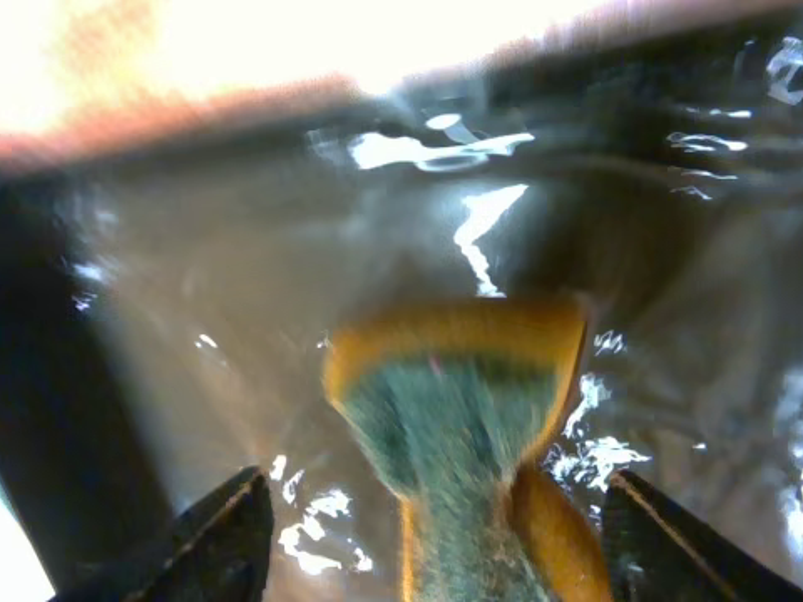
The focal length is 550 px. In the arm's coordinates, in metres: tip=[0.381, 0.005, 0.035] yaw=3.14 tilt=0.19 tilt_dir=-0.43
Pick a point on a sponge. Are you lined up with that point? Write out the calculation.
Sponge: pixel (465, 393)
Going straight down, the gripper lands at: (464, 381)
Offset right in the image ~ 0.004 m
Offset up in the image ~ 0.013 m (measured parallel to the ground, though from here the point appears below the landing spot)
Image right, in the arm's axes = (cos(yaw), sin(yaw)) = (cos(3.14), sin(3.14)) = (-1.000, 0.002)
Image up, in the arm's axes = (-sin(yaw), cos(yaw)) = (-0.002, -1.000)
Move = offset right * image right + offset up * image up = 0.004 * (-1.000, 0.002) + 0.013 * (-0.002, -1.000) = (-0.004, -0.013) m
Goal = tip + move = (0.381, 0.005) + (-0.004, -0.013) = (0.377, -0.008) m
Length of the move = sqrt((-0.004)**2 + (-0.013)**2) = 0.014 m
Lined up (within 0.02 m)? 0.014 < 0.02, so yes
